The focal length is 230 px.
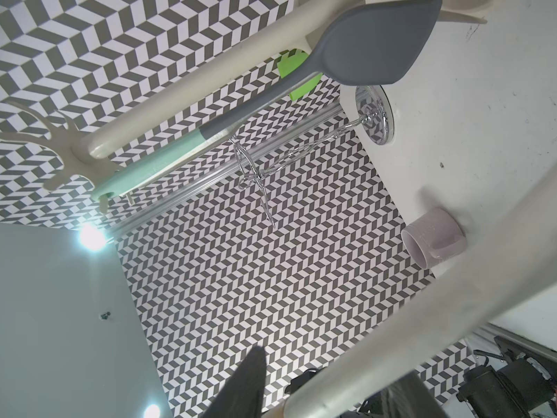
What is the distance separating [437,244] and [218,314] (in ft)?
2.239

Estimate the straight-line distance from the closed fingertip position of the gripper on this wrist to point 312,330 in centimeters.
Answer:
71.9

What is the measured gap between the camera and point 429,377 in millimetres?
618

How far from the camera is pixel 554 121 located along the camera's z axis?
19.3cm

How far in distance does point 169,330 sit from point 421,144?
89.5 centimetres

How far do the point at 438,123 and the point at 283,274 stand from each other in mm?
585

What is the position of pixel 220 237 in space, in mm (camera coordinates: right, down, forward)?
(-193, 92, 824)

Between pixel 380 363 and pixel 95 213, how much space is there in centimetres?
92.6

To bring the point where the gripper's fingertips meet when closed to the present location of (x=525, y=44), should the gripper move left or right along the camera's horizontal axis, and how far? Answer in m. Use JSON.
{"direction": "right", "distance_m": 0.211}

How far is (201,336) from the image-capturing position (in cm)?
79.6

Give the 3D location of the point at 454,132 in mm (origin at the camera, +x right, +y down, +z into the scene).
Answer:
(257, -104, 316)

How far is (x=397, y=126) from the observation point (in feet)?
1.502

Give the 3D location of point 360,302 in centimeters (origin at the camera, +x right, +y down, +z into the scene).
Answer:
(26.4, 27.9, 71.7)

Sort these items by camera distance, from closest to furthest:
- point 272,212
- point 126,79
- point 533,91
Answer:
point 533,91, point 126,79, point 272,212

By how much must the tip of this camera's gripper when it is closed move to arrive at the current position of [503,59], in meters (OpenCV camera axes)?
(0.214, -0.193, 0.120)

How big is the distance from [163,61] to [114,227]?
625 millimetres

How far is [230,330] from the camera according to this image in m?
0.782

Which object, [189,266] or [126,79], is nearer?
[126,79]

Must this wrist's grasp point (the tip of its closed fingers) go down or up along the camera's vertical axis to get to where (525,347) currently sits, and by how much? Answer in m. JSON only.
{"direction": "down", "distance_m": 0.177}

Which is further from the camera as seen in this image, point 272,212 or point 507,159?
point 272,212

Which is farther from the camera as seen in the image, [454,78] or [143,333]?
[143,333]

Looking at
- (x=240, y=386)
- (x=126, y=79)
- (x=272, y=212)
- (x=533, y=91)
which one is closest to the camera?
(x=240, y=386)

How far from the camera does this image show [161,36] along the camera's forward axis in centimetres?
43.7

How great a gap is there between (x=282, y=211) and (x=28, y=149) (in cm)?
58.5

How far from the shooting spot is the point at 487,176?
29.4cm

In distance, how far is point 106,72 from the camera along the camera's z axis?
453mm

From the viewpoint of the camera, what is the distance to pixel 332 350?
71.7cm
